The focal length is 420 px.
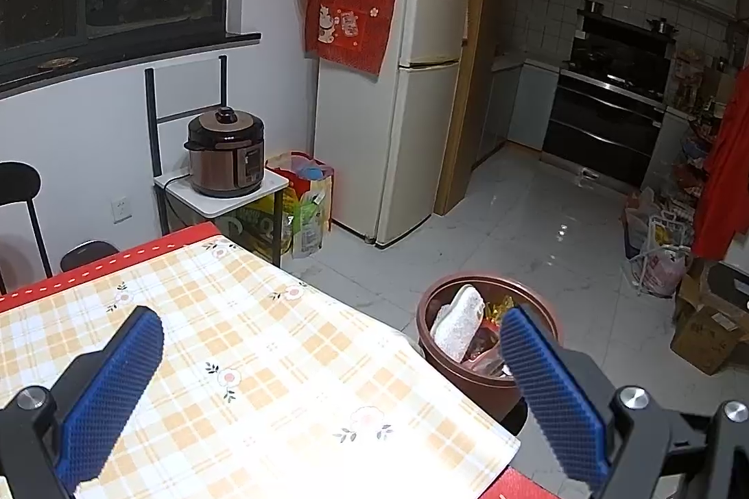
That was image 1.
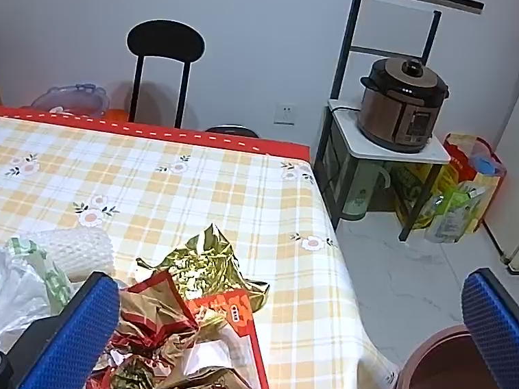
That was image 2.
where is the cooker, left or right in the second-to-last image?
Left
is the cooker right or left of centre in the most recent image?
Right
